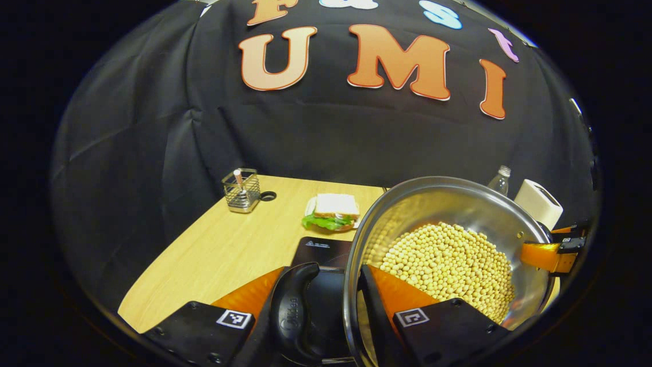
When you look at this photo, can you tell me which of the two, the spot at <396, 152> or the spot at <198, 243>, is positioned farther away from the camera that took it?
The spot at <396, 152> is the more distant one.
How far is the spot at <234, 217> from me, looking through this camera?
The depth is 17.9 inches.
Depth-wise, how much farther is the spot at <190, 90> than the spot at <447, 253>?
12.1 inches, approximately.
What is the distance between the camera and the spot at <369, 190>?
The depth is 26.6 inches.
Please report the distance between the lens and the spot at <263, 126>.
Around 24.8 inches.
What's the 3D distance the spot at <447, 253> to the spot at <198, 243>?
Close to 19.2 inches.
